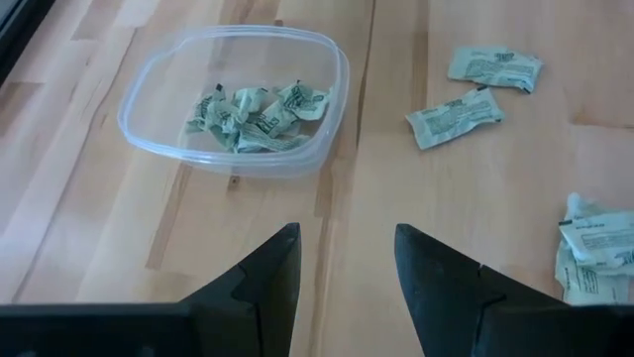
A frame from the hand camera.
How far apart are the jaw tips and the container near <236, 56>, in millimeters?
220
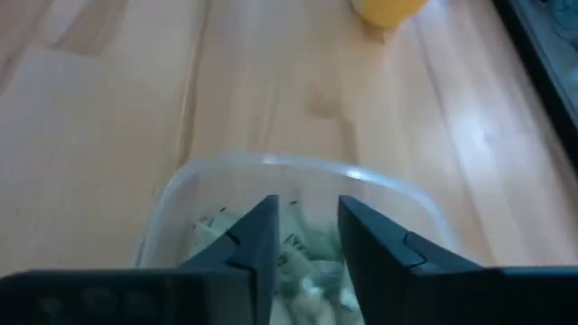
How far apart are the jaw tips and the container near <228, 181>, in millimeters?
81
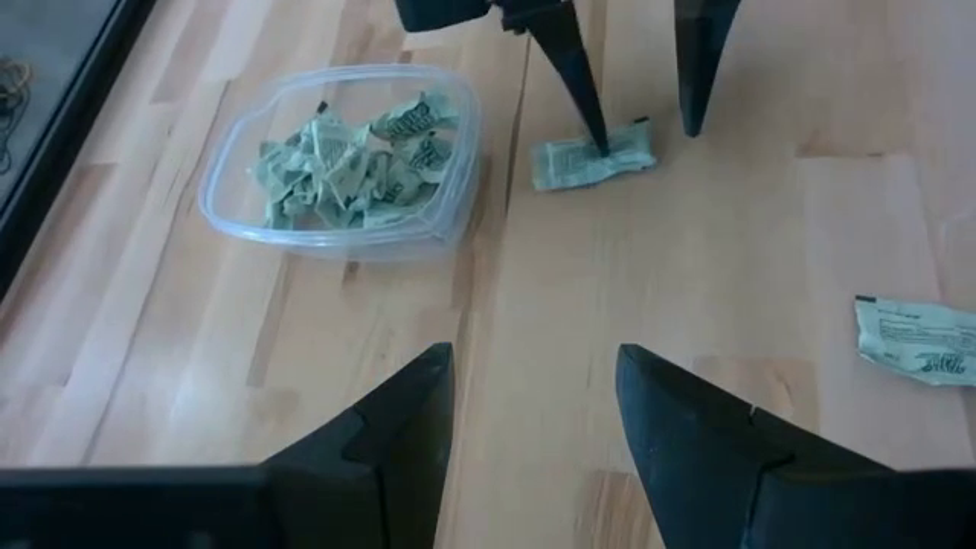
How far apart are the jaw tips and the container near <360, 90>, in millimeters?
265
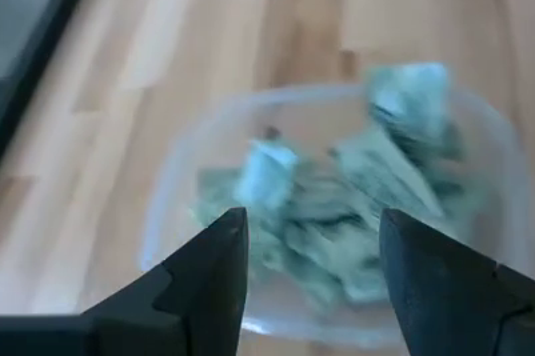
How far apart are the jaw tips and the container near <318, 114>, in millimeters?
134
